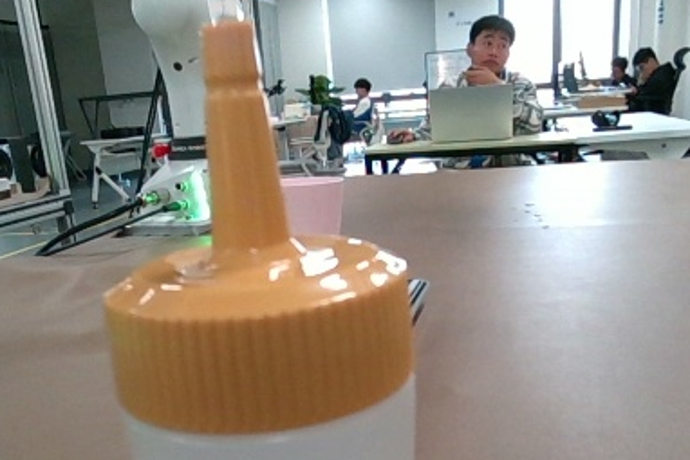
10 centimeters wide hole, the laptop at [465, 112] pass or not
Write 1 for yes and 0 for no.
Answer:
0
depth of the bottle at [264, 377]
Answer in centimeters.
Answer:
10
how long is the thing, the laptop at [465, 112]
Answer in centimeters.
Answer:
31
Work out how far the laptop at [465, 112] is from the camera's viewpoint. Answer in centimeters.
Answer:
272
